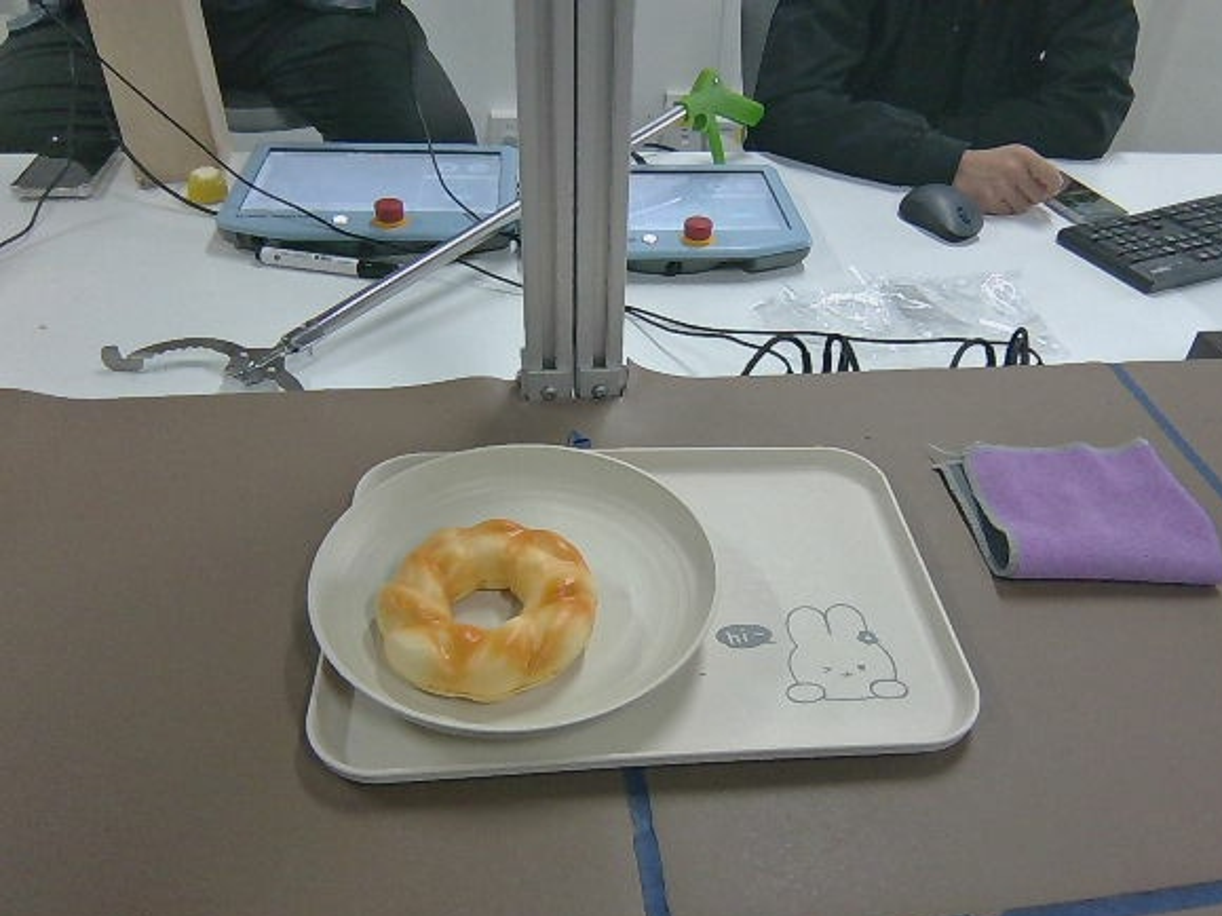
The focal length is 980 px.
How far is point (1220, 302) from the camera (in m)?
1.039
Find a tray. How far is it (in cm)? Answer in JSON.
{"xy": [832, 655], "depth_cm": 49.0}
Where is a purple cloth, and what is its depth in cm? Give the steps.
Pixel: (1077, 511)
Endpoints: (963, 511), (1204, 511)
Size in pixels = 1204 - 963 = 241 px
True size ≈ 13.5 cm
Depth = focal length * true size / size in pixels = 980 * 13.5 / 241 = 54.9 cm
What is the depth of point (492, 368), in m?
0.865
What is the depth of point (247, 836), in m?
0.396
